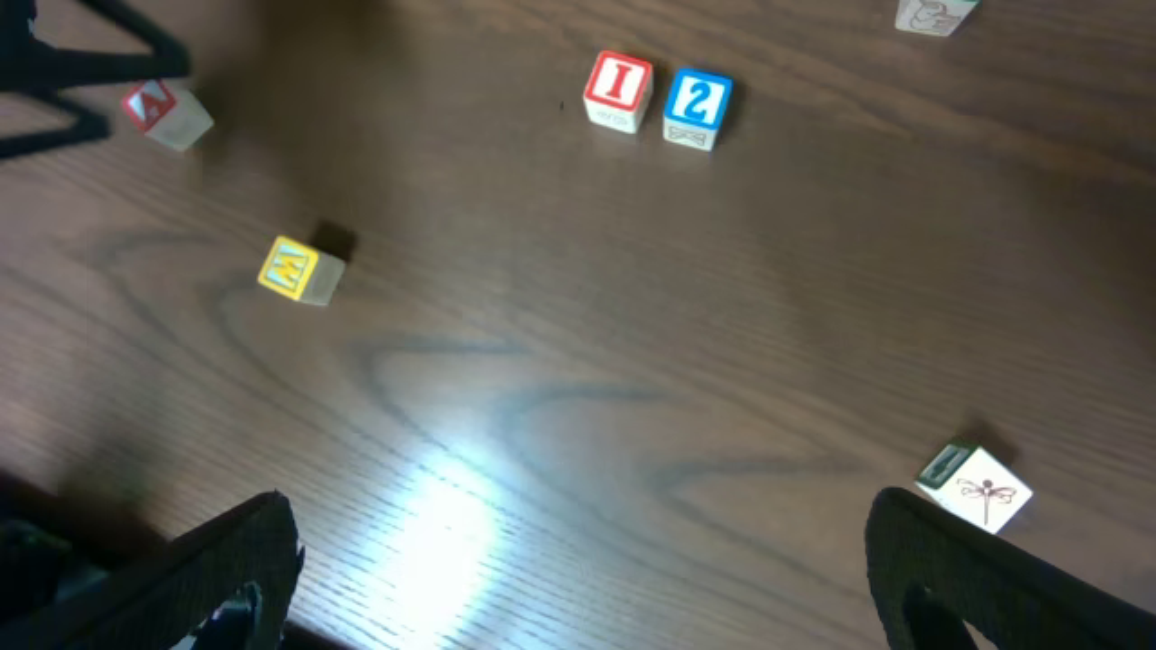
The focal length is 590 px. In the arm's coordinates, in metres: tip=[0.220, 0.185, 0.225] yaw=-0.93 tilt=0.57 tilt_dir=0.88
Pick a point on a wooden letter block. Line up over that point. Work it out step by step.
Wooden letter block: at (302, 271)
Where the gripper would land: (637, 437)
Offset right in the picture ~ -0.188 m
Offset up in the picture ~ 0.091 m
Picture right, in the arm's axes = (cos(yaw), sin(yaw)) = (cos(-0.93), sin(-0.93)) = (0.598, -0.802)
Picture up, in the arm's axes = (-sin(yaw), cos(yaw)) = (0.802, 0.598)
Move = offset right * picture right + offset up * picture up = -0.188 * (0.598, -0.802) + 0.091 * (0.802, 0.598) = (-0.039, 0.205) m
Goal = tip + move = (0.220, 0.185) + (-0.039, 0.205) = (0.181, 0.390) m
Length of the move = sqrt((-0.039)**2 + 0.205**2) = 0.209 m
Lined up to begin with (within 0.02 m)? 0.209 >= 0.02, so no
